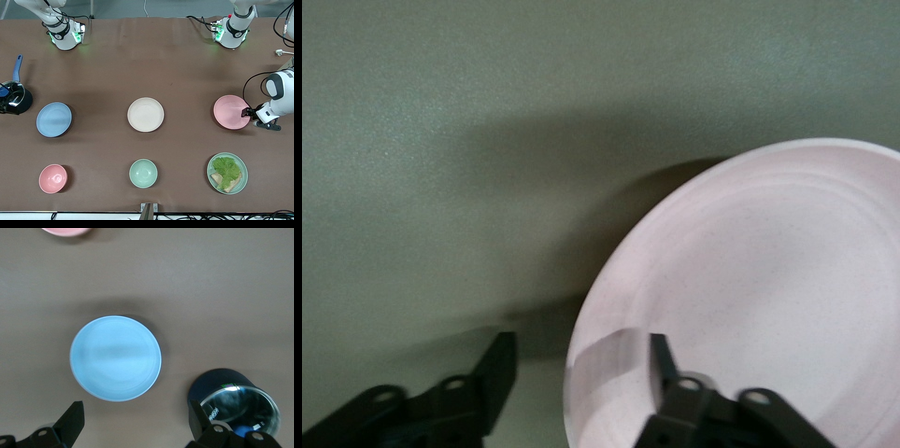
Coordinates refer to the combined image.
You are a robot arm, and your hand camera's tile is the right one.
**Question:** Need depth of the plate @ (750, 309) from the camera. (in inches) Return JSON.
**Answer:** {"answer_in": 6.8}

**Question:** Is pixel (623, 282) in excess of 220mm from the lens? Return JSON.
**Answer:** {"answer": false}

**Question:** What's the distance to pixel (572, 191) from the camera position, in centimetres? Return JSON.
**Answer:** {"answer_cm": 15.6}

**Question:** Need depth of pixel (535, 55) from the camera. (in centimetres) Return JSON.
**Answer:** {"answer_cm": 14.2}

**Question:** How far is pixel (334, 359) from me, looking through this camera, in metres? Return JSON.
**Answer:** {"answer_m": 0.155}

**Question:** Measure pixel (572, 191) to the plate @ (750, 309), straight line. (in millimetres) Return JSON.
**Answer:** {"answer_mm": 102}

